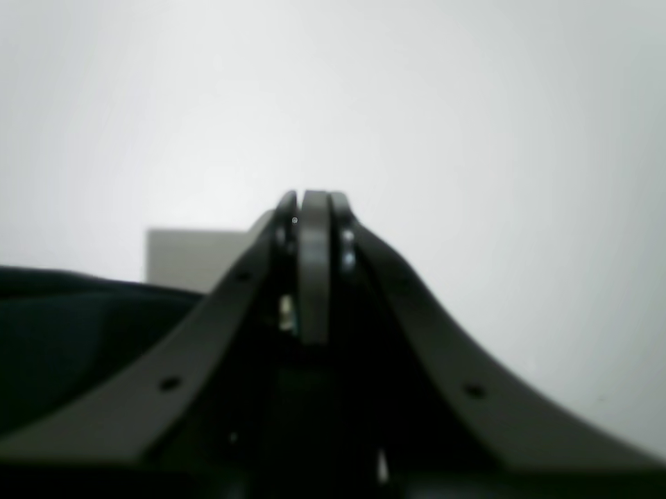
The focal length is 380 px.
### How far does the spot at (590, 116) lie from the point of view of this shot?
198 mm

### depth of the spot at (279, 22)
149 mm

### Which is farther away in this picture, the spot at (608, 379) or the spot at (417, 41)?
the spot at (608, 379)

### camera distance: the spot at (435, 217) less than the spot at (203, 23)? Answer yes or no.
no

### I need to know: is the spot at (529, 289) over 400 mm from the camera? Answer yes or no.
no

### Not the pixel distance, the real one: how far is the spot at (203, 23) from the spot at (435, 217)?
123 mm

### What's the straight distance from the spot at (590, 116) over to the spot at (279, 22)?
162 mm

